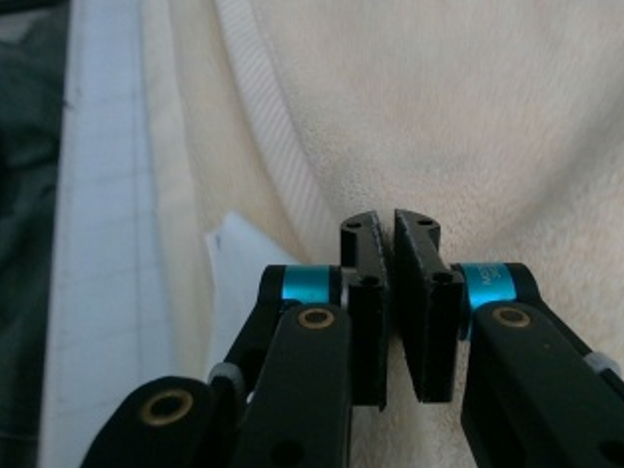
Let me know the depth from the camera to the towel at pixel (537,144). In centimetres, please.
The camera is 15.1 cm from the towel at pixel (537,144).

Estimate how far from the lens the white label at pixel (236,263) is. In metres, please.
Around 0.125 m.

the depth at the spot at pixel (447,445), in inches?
Depth: 3.5 in.

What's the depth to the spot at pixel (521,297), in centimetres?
Somewhere near 7.6 cm.

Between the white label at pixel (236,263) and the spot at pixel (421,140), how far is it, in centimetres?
Best guess: 8.1 cm.

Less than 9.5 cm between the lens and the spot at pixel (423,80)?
no

